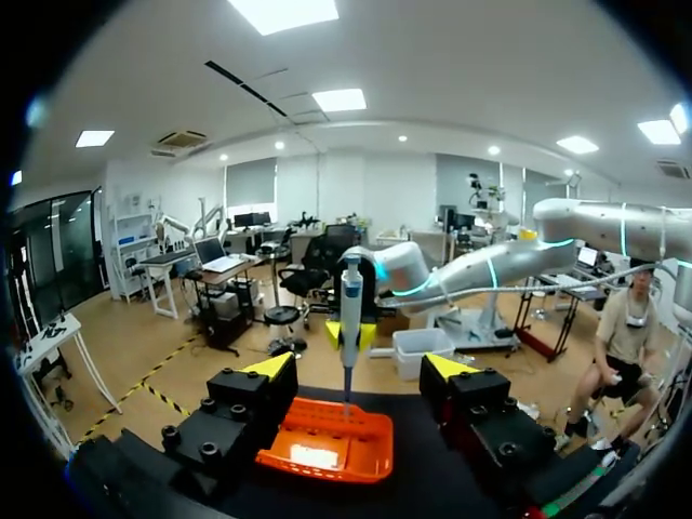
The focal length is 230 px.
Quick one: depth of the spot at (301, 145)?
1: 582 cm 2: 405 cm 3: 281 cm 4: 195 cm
2
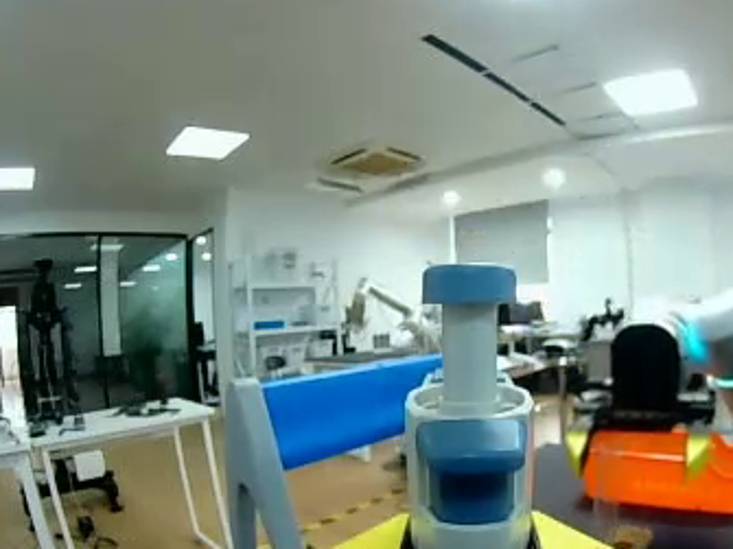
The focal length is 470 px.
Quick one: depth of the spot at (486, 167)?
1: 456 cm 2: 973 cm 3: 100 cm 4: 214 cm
1
